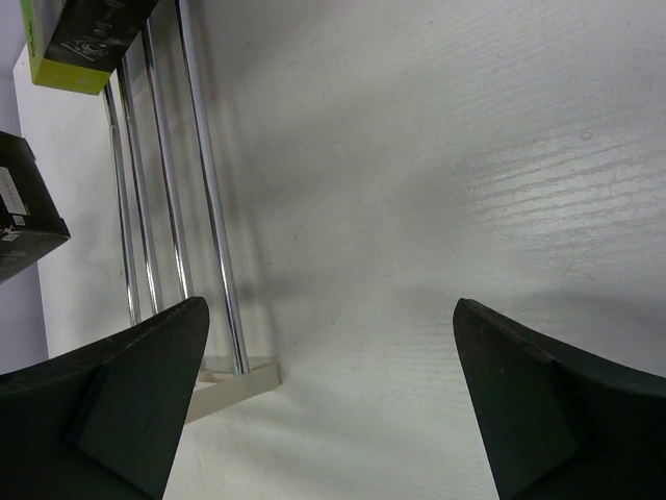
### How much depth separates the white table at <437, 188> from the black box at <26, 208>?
11 centimetres

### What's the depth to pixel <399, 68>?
20 centimetres

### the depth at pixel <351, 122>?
23 centimetres

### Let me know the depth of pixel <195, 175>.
34 centimetres

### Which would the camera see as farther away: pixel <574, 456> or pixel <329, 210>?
Pixel <329, 210>

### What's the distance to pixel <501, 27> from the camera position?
17 centimetres

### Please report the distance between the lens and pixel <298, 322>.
27 centimetres

